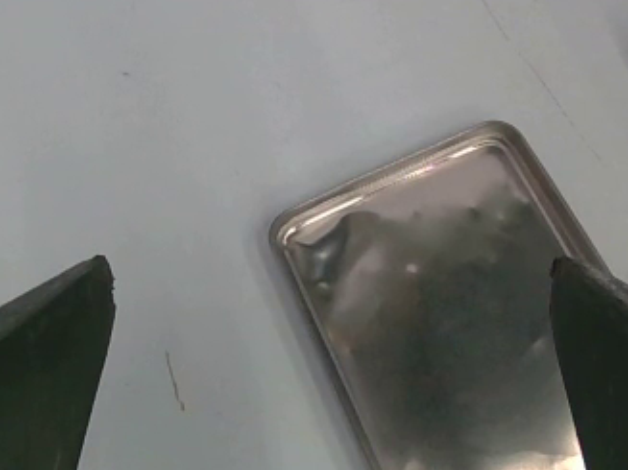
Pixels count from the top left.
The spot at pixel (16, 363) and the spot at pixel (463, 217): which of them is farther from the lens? spot at pixel (463, 217)
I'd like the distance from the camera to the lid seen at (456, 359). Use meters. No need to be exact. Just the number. 0.30
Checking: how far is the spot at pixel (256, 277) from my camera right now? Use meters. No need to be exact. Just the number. 0.32
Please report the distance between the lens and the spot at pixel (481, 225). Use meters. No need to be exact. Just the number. 0.32
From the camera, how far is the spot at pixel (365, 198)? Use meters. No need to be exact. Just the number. 0.32
